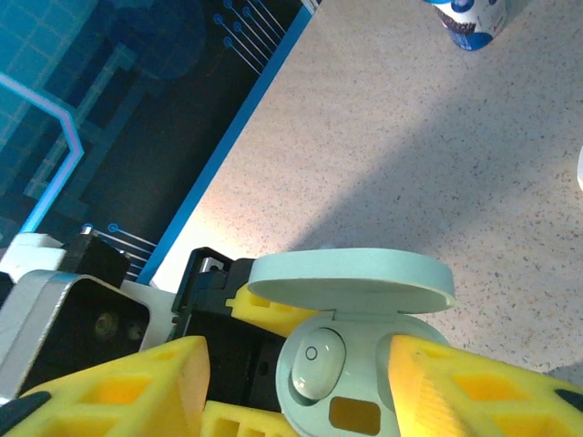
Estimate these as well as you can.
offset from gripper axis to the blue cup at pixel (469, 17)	right by 0.19 m / up by 0.10 m
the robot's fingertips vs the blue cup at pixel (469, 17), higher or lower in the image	lower
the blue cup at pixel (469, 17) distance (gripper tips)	0.44 m
